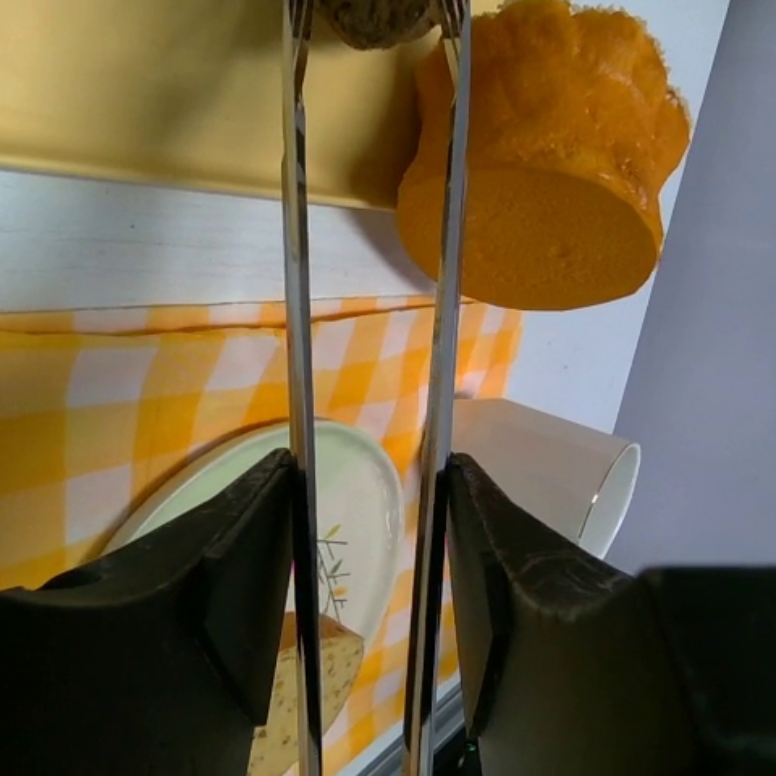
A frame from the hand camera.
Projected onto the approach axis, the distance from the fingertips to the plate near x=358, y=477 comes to 9.6 cm.
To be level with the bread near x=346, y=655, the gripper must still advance 2.3 cm.
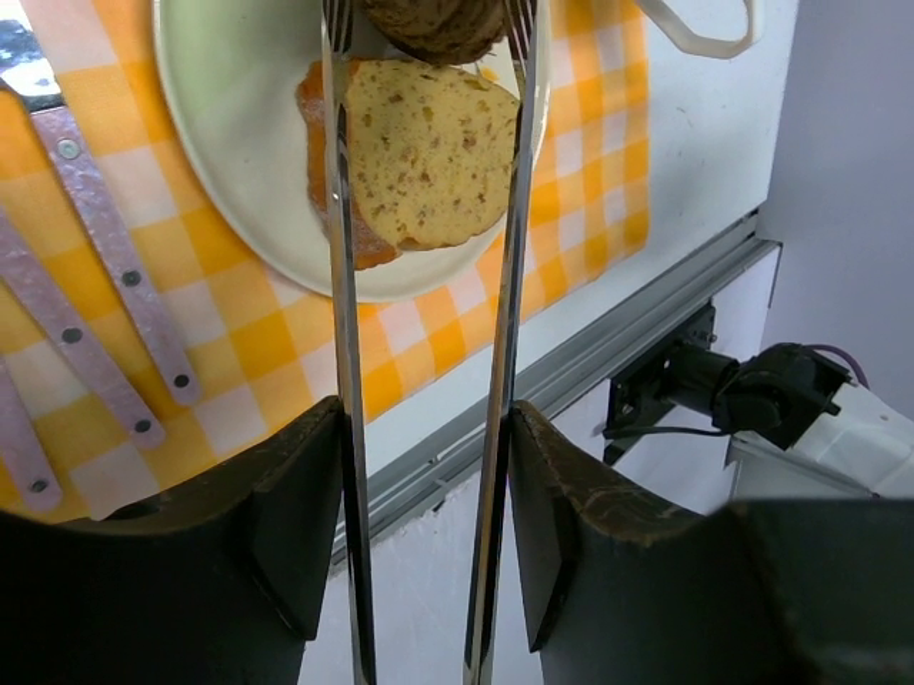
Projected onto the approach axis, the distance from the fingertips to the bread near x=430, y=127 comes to 14.6 cm.
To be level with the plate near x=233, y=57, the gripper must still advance 12.9 cm.
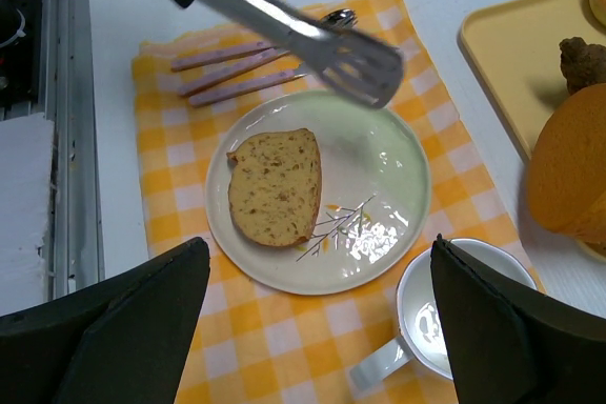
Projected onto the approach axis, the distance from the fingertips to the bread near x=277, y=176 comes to 16.7 cm.
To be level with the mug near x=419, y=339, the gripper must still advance 0.7 cm.
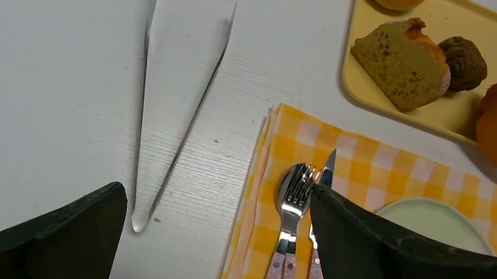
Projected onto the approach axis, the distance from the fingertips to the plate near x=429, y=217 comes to 11.1 cm.
